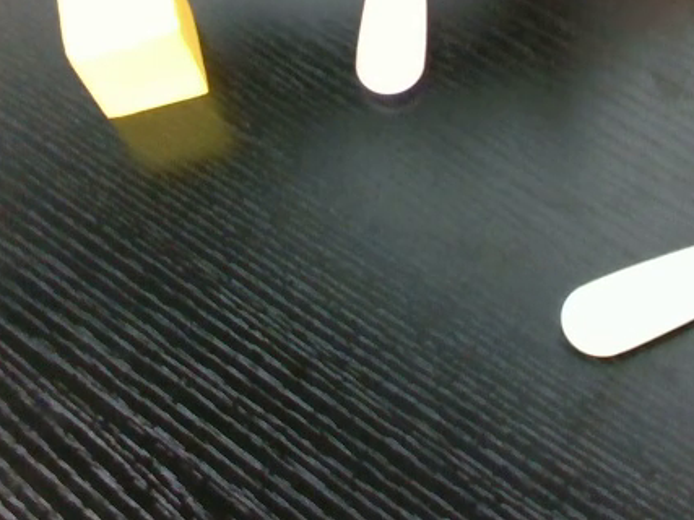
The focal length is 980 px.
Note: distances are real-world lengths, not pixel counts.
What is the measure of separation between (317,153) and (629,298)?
0.111 m

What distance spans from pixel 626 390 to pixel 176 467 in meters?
0.130

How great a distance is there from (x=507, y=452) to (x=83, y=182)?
16.4cm

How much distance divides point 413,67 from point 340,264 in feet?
0.249

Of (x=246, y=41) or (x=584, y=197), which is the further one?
(x=246, y=41)

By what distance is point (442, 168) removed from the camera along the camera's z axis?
12.47 inches

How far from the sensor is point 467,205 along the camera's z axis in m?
0.310

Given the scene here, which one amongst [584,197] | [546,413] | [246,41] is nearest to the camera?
[546,413]

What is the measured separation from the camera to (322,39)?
344mm

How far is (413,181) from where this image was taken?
0.316m

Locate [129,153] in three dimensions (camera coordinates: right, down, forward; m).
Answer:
(-0.073, -0.036, 0.334)

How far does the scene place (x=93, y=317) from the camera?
1.020 ft

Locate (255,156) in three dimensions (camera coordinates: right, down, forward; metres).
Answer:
(-0.030, -0.034, 0.328)

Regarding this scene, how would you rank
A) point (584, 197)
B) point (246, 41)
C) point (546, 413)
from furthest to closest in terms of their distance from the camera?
1. point (246, 41)
2. point (584, 197)
3. point (546, 413)

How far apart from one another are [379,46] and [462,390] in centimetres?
12.6

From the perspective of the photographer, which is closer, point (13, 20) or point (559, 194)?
point (559, 194)

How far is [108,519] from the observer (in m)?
0.284

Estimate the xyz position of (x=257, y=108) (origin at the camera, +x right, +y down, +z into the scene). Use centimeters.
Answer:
(-3.0, -5.2, 33.6)

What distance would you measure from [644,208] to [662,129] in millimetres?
30

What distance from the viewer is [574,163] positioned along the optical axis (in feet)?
1.020

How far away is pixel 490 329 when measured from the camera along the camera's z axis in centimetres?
29.2

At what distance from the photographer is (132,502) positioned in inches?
11.21

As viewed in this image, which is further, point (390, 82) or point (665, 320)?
point (390, 82)
